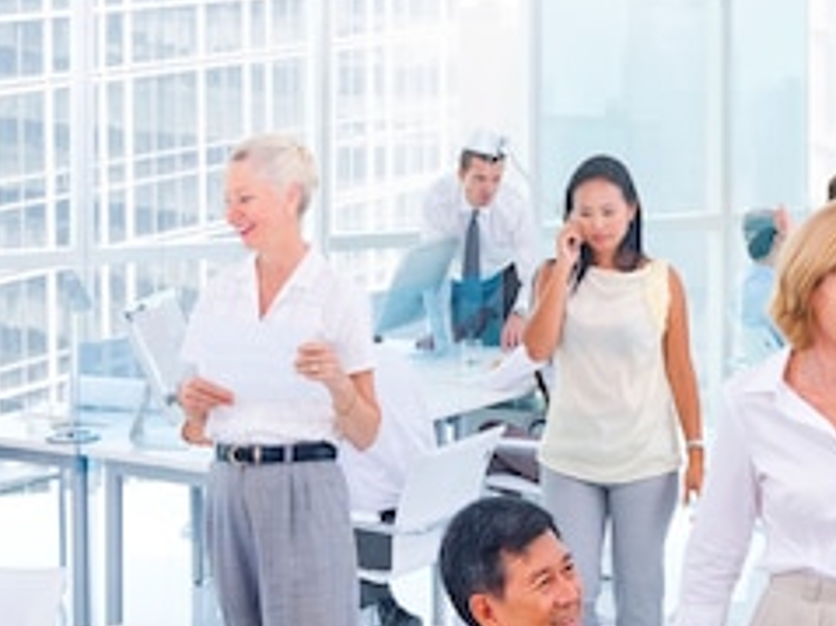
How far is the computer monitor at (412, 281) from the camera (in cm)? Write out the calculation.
Opposite edges: (443, 238), (386, 335)
Physical span ≈ 37.9 cm
Span in pixels = √((443 - 386)² + (335 - 238)²) = 113 px
Focal length ≈ 2460 px
Depth = focal length × physical span / span in pixels = 2460 × 37.9 / 113 = 825.1 cm
